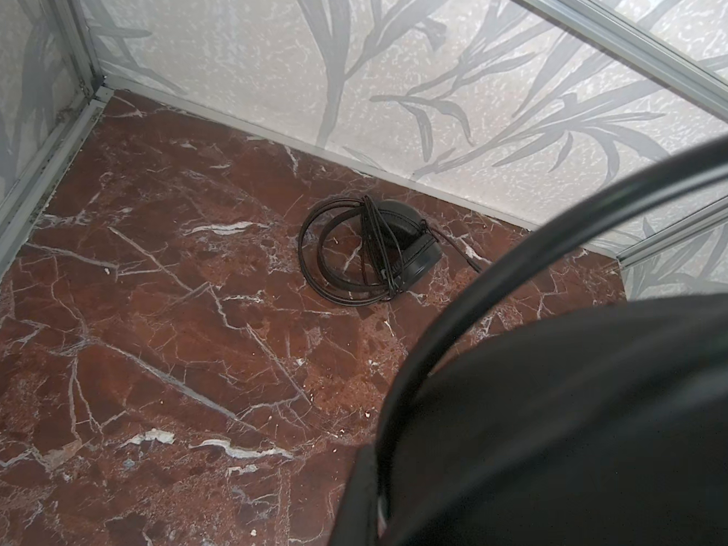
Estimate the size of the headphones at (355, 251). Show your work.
Real span ~ 20.4 cm
Edge pixels: (310, 285), (413, 209)
Apparent span = sqrt((413 - 310)**2 + (285 - 209)**2) = 128 px
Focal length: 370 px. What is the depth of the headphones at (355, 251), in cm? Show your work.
Distance from the camera = focal length * real span / apparent span = 370 * 20.4 / 128 = 59.0 cm
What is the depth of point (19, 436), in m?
0.400
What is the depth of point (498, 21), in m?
0.517
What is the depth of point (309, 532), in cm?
46.2
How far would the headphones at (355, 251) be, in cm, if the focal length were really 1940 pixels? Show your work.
Distance from the camera = focal length * real span / apparent span = 1940 * 20.4 / 128 = 309.2 cm
